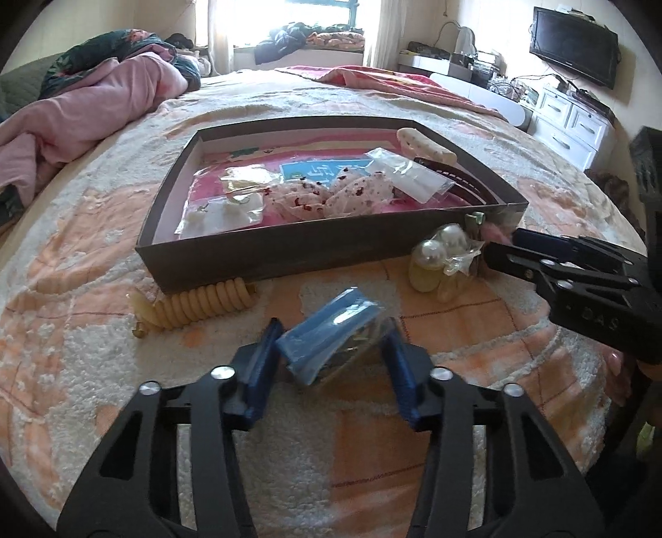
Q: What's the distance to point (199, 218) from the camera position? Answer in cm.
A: 16.7 centimeters
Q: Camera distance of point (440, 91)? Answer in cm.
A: 79.6 centimeters
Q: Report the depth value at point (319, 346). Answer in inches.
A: 3.4 inches
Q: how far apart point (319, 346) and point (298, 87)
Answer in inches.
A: 31.3 inches
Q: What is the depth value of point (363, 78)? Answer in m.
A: 0.623 meters
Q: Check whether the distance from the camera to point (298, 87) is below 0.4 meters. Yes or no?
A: no
